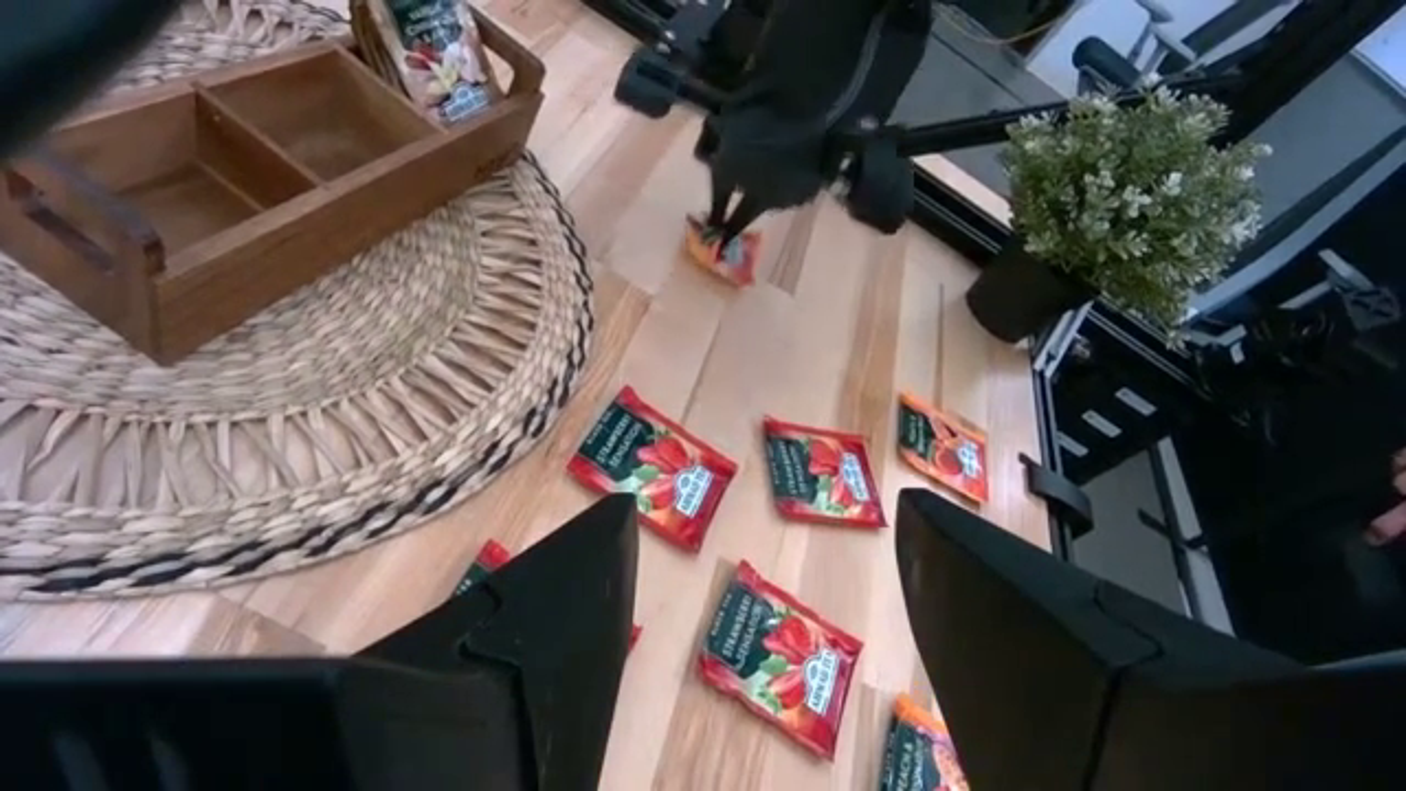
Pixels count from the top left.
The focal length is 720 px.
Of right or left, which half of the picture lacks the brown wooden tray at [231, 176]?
Right
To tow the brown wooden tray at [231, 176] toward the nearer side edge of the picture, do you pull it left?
Yes
